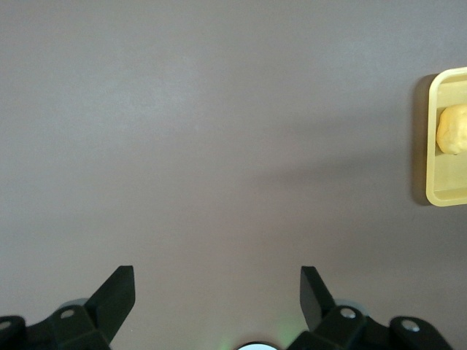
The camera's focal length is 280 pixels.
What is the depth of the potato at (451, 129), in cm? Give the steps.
Physical size ≈ 8.9 cm
Opposite edges: (451, 106), (451, 154)
Size in the image = 154 − 106 = 48 px
Distance from the camera = focal length × physical size / size in the image = 280 × 8.9 / 48 = 51.9 cm
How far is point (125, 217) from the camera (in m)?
0.59
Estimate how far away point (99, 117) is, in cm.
54.2
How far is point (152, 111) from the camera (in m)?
0.54
